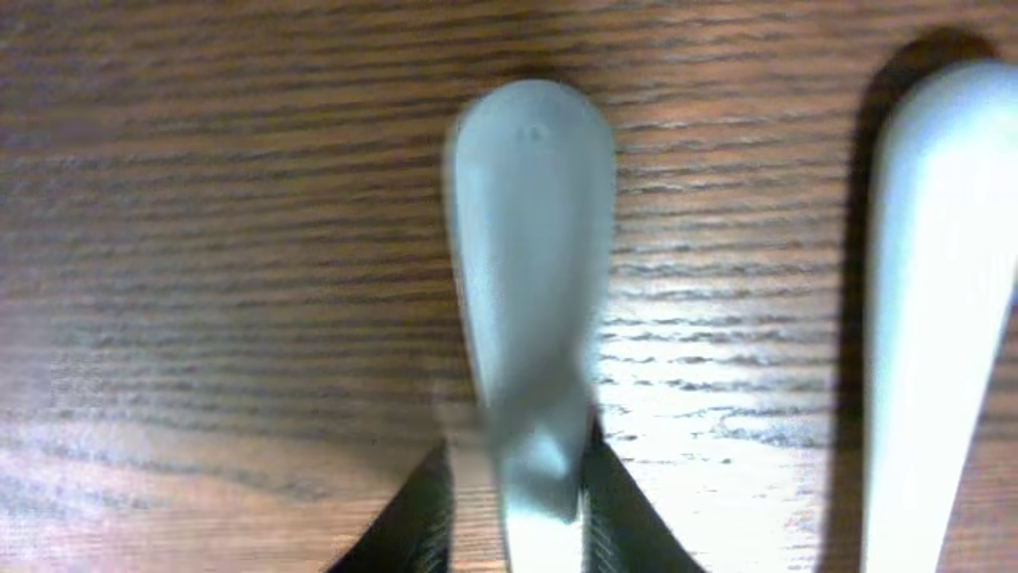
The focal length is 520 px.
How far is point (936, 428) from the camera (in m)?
0.084
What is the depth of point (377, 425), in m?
0.092
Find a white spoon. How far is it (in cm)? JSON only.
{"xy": [945, 177], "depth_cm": 7.0}
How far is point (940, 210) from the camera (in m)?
0.071
